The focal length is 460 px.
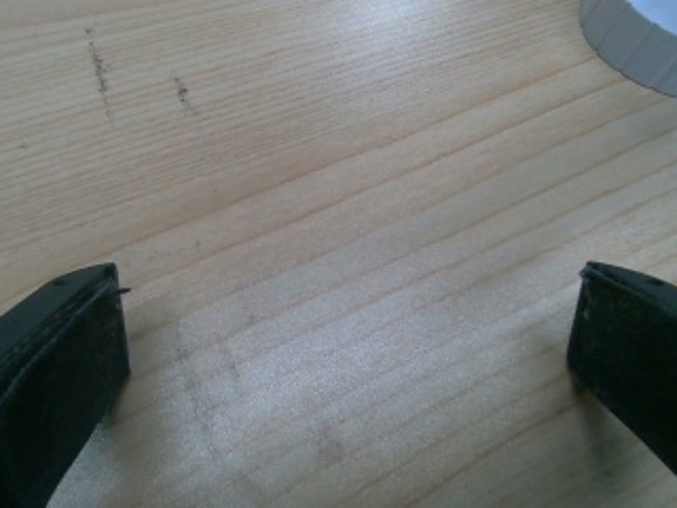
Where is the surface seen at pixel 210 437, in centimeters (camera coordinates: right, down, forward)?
(-2.5, 3.6, 8.8)

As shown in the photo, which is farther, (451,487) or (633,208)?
(633,208)

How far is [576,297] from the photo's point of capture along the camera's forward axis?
107 mm

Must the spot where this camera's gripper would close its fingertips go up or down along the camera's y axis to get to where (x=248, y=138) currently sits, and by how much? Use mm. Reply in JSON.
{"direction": "up", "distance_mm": 38}

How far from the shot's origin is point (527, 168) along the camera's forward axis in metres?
0.123

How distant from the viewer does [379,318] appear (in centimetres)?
10.1

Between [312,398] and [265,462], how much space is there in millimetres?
15

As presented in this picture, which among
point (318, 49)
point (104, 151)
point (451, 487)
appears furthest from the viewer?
point (318, 49)

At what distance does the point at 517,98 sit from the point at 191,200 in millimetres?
94

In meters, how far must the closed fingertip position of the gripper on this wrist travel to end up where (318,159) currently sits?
0.033

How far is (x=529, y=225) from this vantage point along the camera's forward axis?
0.377 ft

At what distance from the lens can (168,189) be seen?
11.3cm

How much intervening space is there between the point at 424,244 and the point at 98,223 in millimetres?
79

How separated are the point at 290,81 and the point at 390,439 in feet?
0.322

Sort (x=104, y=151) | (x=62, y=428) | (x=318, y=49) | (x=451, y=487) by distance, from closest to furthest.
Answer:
(x=62, y=428) → (x=451, y=487) → (x=104, y=151) → (x=318, y=49)

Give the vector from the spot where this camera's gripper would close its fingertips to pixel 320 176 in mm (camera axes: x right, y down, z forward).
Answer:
(-4, -27, 3)

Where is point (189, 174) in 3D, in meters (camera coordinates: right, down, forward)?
(-0.038, -0.020, 0.115)

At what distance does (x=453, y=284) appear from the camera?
0.348 ft

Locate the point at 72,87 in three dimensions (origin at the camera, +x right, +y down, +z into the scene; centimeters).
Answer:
(-7.7, -4.8, 12.6)

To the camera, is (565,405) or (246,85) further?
(246,85)

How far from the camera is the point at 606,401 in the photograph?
0.084 metres

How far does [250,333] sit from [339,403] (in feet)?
0.077

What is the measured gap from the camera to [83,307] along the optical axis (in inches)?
2.69

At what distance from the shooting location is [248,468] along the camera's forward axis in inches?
3.38

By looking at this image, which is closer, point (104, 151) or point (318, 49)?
point (104, 151)

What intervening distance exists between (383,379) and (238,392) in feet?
0.098

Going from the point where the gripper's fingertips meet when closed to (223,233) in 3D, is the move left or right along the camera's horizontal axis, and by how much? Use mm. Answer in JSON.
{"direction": "left", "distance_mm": 27}
